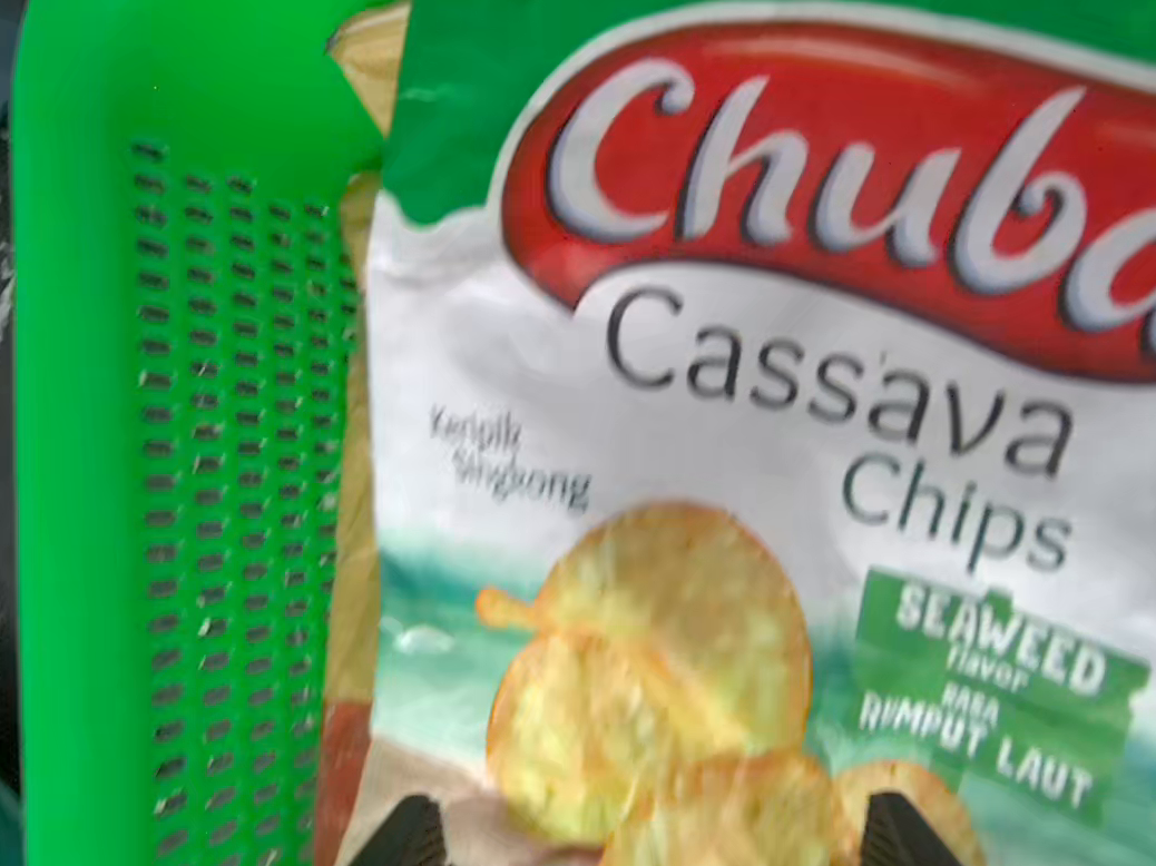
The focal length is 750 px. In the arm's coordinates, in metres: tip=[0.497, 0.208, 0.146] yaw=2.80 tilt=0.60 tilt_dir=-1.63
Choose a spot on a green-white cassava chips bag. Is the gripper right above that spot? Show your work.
Green-white cassava chips bag: pixel (1001, 118)
Where the gripper would land: (700, 731)
Offset right in the image ≈ 0.052 m
Offset up in the image ≈ 0.097 m
Image right, in the arm's axes = (cos(yaw), sin(yaw)) = (cos(2.80), sin(2.80)) = (-0.942, 0.335)
Image up, in the arm's axes = (-sin(yaw), cos(yaw)) = (-0.335, -0.942)
Move = offset right * image right + offset up * image up = 0.052 * (-0.942, 0.335) + 0.097 * (-0.335, -0.942) = (-0.081, -0.074) m
New position = tip + move = (0.497, 0.208) + (-0.081, -0.074) = (0.416, 0.134) m
Distance to move = sqrt((-0.081)^2 + (-0.074)^2) = 0.110 m
Lined up (within 0.02 m)? 0.110 >= 0.02, so no
